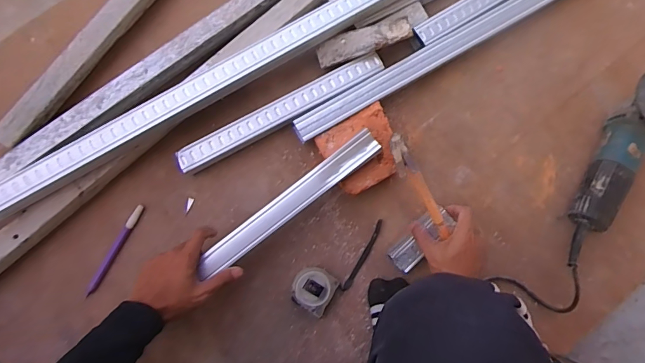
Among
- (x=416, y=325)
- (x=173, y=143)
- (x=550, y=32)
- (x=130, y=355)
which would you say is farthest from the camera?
(x=550, y=32)

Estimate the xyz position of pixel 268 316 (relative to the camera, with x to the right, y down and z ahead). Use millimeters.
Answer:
(-82, 206, 620)

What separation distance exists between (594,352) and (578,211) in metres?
0.245

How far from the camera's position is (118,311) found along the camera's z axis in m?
0.471

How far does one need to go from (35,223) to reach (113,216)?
0.097m

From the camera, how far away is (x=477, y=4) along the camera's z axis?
65.1cm

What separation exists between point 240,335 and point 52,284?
11.07 inches

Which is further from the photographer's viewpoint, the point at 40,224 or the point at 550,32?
the point at 550,32

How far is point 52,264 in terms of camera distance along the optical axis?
1.928ft

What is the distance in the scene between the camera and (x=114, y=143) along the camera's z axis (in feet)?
1.802

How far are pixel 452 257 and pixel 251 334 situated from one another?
0.320 m

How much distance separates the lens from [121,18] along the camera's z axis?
597mm

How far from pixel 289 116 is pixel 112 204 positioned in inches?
11.55

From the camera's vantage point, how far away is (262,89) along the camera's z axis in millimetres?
644

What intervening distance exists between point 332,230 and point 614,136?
47.2cm

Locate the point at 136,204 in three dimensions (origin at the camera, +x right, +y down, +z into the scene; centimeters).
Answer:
(-27.8, 3.4, 60.9)

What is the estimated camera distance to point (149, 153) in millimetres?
618

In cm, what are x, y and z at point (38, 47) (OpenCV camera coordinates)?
(-42.1, -19.8, 60.1)

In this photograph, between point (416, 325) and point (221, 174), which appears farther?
point (221, 174)

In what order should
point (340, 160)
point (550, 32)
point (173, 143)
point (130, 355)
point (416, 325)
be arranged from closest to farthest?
point (416, 325), point (130, 355), point (340, 160), point (173, 143), point (550, 32)

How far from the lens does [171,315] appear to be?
489mm

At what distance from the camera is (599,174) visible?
0.628 metres

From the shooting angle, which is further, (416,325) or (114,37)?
(114,37)
